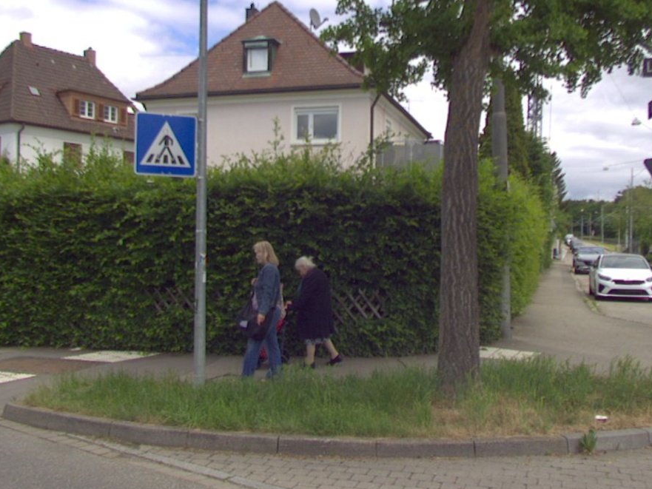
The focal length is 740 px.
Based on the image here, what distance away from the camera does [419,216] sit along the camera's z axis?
34.0 ft

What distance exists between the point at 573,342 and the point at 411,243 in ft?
11.5

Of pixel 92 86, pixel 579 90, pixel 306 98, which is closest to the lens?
pixel 579 90

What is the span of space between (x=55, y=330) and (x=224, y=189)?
3450 mm

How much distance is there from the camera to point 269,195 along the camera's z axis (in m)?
10.2

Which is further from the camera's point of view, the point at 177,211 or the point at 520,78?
the point at 177,211

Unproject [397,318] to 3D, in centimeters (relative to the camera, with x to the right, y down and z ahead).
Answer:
(99, 100, 1030)

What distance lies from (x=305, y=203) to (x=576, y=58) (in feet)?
12.9

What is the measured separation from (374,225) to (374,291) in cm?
89

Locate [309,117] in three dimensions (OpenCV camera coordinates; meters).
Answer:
(-0.70, -5.33, 31.84)

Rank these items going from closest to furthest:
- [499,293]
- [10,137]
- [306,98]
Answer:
1. [499,293]
2. [306,98]
3. [10,137]

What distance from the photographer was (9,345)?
37.8 feet

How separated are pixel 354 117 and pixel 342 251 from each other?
17613mm

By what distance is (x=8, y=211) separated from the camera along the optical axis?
37.5 feet

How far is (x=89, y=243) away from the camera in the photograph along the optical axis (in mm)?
10944

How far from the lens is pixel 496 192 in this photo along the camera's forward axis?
38.2ft

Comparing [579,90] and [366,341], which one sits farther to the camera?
[366,341]

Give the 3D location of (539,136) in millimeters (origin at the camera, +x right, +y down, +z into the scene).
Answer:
(9880, -4857, 34237)

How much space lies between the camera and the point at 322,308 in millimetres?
9304

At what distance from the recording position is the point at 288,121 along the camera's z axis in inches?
1091

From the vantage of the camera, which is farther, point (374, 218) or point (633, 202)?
point (633, 202)

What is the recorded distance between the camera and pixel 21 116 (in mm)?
36493

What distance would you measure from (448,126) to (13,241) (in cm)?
760
